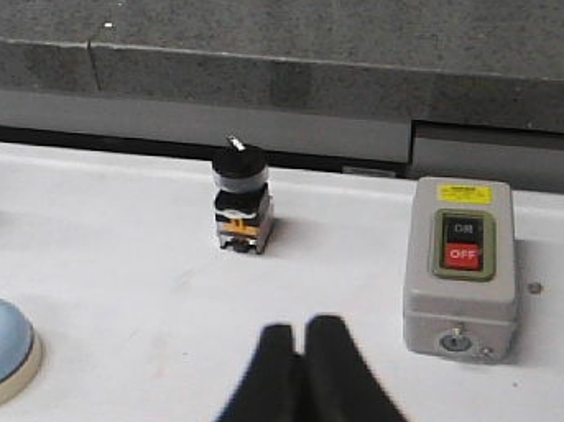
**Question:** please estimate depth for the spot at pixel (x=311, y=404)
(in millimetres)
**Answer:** approx. 89 mm

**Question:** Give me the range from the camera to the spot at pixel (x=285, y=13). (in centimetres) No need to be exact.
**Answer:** approx. 57 cm

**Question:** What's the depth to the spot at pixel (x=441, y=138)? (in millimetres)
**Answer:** approx. 554 mm

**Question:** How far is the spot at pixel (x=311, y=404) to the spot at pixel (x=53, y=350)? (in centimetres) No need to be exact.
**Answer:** approx. 41 cm

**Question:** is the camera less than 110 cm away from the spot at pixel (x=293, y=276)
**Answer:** yep

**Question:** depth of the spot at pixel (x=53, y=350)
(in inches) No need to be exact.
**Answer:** approx. 19 in

